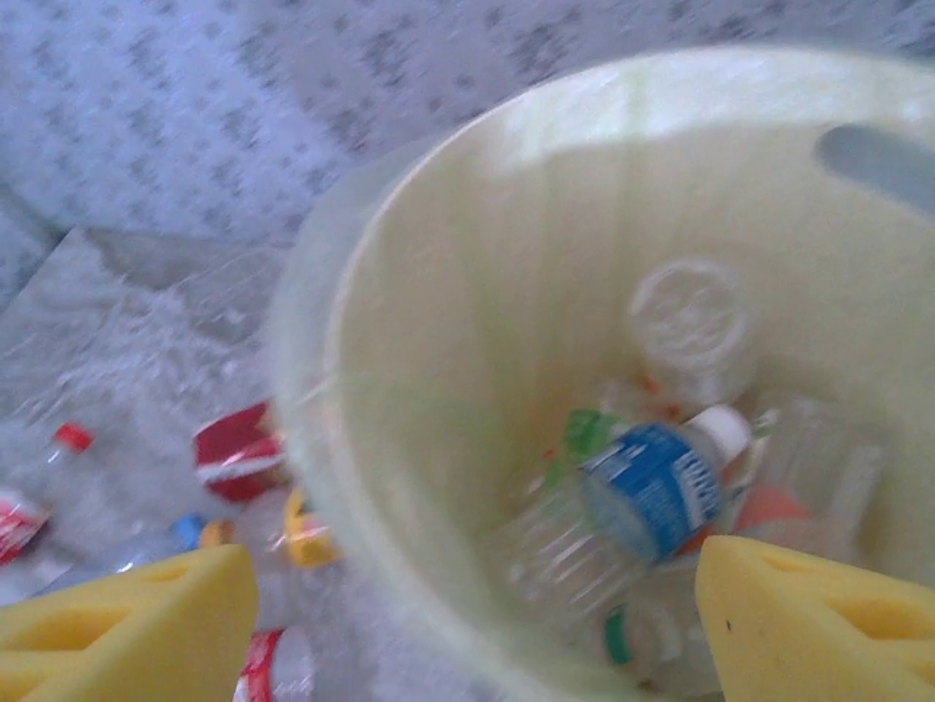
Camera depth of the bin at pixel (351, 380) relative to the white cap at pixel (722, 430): closer.
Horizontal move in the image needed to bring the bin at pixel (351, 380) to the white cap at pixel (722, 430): right.
